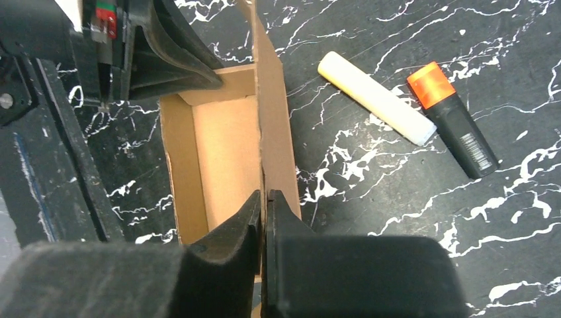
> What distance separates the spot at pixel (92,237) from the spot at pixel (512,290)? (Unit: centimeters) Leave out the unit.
44.6
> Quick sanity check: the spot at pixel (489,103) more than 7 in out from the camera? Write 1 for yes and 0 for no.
1
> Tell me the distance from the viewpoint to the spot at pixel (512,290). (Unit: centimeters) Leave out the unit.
24.2
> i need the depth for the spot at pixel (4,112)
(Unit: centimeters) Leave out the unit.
38.1
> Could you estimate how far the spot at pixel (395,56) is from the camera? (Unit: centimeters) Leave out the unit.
26.5
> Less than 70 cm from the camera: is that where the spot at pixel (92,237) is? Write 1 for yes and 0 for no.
1
